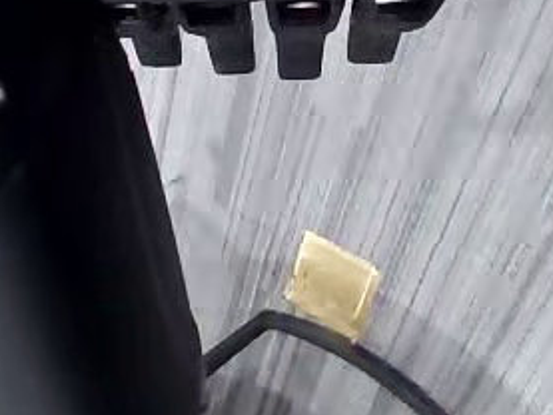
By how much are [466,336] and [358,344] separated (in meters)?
0.155

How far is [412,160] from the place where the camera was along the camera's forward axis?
28.83 inches

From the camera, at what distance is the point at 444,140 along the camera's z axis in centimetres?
70.3

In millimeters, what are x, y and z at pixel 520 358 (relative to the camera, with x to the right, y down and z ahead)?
(279, 171, 737)

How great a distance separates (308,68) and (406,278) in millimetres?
667

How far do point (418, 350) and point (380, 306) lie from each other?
7.0cm

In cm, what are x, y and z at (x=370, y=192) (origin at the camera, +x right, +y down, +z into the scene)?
(12.0, -2.0, 78.0)

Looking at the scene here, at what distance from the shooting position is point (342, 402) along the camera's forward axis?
2.992 feet

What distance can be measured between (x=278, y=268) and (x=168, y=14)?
803 mm

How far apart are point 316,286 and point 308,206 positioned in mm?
118

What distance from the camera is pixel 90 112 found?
59mm

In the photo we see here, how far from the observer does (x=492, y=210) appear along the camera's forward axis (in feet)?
2.289

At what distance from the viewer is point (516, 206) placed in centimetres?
68.2

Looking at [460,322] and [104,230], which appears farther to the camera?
[460,322]

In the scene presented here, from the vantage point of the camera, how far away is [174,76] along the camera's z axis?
2.999ft

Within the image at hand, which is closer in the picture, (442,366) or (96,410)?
(96,410)

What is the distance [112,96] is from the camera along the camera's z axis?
0.064 meters

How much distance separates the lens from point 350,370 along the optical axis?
884mm

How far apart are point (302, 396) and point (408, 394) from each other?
0.188m

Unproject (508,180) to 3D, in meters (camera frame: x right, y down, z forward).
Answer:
(0.252, -0.031, 0.679)
